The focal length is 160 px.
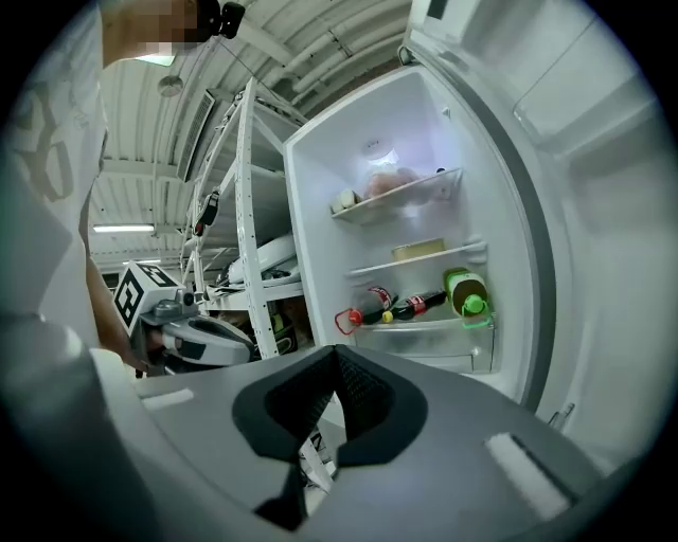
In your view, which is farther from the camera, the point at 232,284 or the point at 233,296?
the point at 232,284

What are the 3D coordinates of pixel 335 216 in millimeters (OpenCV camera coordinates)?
(-14, -173, 519)

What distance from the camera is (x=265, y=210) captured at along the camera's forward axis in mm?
722

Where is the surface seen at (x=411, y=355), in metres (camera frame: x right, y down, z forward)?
(0.197, 0.238, 0.383)

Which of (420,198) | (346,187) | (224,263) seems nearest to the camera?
(420,198)

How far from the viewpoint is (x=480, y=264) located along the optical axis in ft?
1.200

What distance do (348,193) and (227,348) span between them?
1.585 ft

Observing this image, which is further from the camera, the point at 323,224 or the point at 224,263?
the point at 224,263

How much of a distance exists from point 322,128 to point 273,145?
0.268 metres

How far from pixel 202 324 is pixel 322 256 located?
12.86 inches

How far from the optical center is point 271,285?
0.561 meters

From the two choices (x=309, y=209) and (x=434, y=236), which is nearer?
(x=309, y=209)

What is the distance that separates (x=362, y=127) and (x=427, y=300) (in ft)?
1.826

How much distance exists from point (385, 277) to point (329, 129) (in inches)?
23.77

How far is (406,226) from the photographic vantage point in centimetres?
65.3

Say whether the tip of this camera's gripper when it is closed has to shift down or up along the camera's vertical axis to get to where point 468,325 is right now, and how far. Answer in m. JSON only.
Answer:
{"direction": "down", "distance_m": 0.073}

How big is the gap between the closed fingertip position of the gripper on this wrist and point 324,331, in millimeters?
311

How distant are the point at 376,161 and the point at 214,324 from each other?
684 mm

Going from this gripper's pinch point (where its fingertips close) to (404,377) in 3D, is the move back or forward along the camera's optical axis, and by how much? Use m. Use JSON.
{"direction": "back", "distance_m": 0.047}

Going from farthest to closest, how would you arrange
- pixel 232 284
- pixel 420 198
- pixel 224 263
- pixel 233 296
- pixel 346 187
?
pixel 224 263, pixel 346 187, pixel 232 284, pixel 420 198, pixel 233 296

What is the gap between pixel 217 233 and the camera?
2.624 feet

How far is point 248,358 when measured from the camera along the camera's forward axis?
0.148 meters

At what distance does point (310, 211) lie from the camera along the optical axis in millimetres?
443

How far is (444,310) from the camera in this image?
45.0cm

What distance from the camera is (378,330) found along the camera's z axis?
17.12 inches

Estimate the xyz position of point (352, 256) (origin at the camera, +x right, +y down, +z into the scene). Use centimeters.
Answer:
(4.7, -4.2, 58.2)

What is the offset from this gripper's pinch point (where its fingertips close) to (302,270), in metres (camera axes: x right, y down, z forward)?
(-0.090, -0.047, 0.306)
